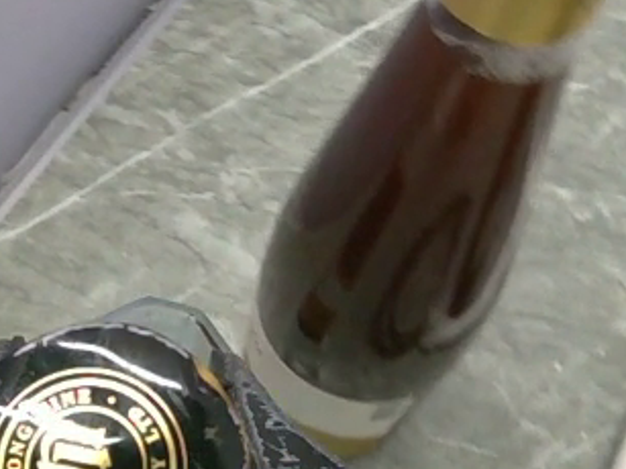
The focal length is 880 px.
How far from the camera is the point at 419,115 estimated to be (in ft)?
0.628

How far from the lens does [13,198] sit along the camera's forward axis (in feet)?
1.411

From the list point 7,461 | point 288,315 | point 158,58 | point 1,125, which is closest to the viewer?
point 7,461

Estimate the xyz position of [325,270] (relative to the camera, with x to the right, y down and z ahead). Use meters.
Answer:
(0.002, 0.010, 0.248)

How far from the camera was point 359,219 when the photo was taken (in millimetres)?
225

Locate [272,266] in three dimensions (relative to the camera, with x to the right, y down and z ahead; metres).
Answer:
(-0.014, 0.010, 0.282)

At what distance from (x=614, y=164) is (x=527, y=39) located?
33.3cm

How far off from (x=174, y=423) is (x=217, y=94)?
385 millimetres

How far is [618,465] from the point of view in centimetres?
39.1

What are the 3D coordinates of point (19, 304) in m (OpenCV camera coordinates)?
(-0.140, 0.033, 0.403)

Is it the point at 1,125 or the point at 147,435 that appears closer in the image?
the point at 147,435

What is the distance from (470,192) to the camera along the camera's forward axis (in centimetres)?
20.7

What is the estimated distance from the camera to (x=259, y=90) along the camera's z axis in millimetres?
473

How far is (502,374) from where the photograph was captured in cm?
41.9

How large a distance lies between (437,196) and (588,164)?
0.291m

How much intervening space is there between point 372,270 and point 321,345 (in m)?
0.046

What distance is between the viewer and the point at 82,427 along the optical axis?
0.096 metres

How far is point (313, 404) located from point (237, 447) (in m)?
0.211

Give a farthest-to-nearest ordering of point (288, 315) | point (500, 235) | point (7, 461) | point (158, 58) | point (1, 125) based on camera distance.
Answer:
point (158, 58), point (1, 125), point (288, 315), point (500, 235), point (7, 461)

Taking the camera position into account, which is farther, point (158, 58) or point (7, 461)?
point (158, 58)

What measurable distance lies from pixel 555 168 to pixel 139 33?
0.798 ft

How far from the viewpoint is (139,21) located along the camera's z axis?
1.749 feet
